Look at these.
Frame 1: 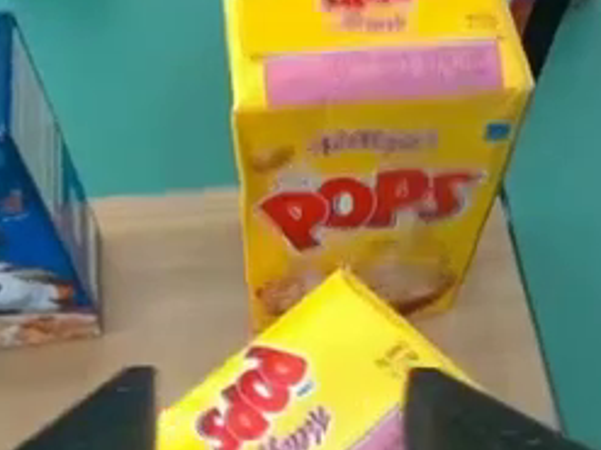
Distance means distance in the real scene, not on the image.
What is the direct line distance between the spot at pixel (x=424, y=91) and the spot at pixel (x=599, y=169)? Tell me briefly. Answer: roughly 8.4 inches
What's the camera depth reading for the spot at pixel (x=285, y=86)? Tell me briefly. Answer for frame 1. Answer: The spot at pixel (x=285, y=86) sits about 7.3 inches away.
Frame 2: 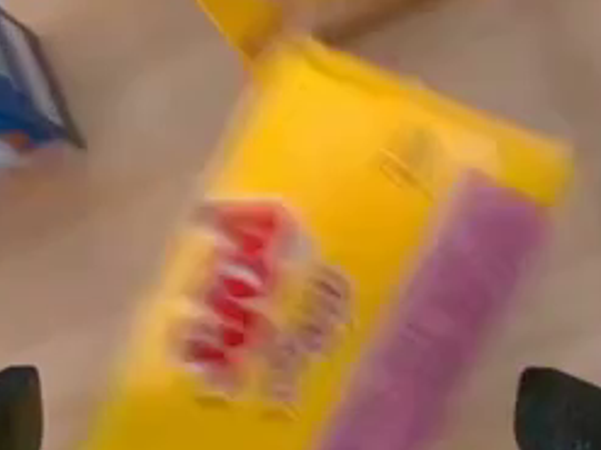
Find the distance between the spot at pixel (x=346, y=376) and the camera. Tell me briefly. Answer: That's 3.9 inches.
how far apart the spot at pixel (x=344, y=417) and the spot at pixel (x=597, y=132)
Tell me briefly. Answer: Somewhere around 5.8 inches.
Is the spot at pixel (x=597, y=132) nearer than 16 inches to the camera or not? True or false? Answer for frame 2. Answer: true
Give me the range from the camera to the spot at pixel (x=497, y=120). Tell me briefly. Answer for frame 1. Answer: It's roughly 7.8 inches from the lens.
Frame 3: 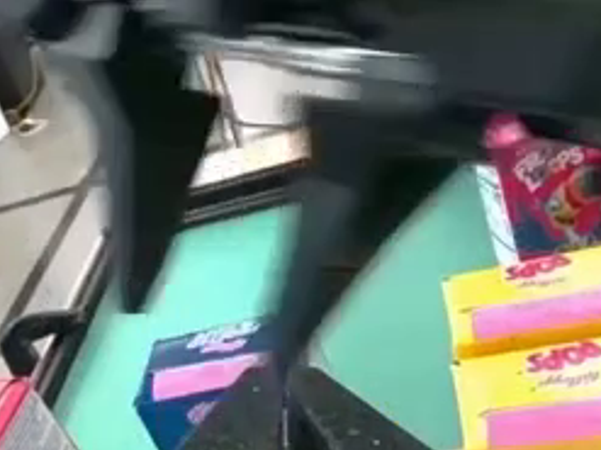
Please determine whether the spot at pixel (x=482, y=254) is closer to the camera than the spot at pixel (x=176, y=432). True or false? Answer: false
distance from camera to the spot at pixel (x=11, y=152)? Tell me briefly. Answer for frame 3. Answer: About 153.1 inches from the camera.
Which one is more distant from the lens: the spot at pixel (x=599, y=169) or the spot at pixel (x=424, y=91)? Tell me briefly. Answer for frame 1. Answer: It's the spot at pixel (x=599, y=169).
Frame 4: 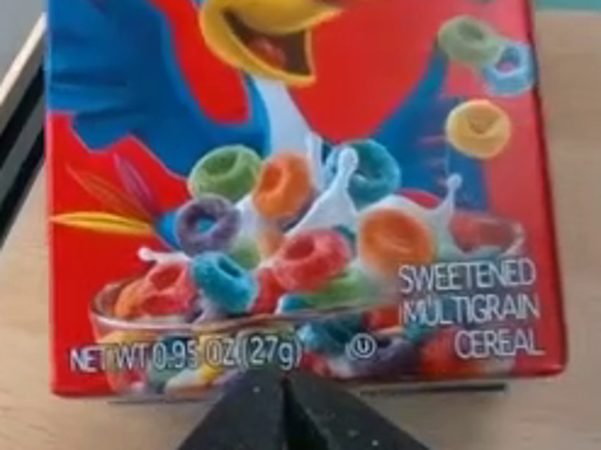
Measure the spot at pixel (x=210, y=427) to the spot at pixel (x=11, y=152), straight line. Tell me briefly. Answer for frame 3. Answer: Around 161.3 inches, point to point.
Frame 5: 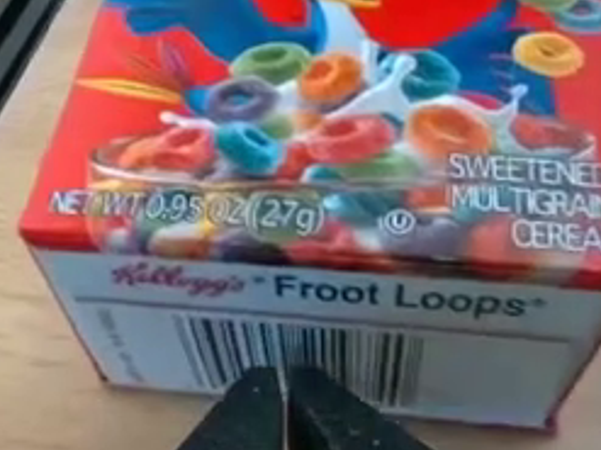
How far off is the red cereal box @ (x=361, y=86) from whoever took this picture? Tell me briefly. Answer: 4.3 inches from the camera.
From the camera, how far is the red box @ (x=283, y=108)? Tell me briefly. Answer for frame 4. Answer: Roughly 5.0 inches from the viewpoint.
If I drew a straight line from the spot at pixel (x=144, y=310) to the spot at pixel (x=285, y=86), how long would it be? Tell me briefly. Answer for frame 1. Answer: Close to 5.4 inches.
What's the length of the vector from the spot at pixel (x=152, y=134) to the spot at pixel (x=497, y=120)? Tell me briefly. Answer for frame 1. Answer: They're about 8.9 inches apart.
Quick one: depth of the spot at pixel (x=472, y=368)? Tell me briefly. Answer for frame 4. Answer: Around 4.5 inches.
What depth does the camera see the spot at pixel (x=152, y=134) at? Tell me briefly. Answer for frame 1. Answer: 15.2 inches from the camera.
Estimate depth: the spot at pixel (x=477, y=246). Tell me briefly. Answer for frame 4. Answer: 4.6 inches, roughly.
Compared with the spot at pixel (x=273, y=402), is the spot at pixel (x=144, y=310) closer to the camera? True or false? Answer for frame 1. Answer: false
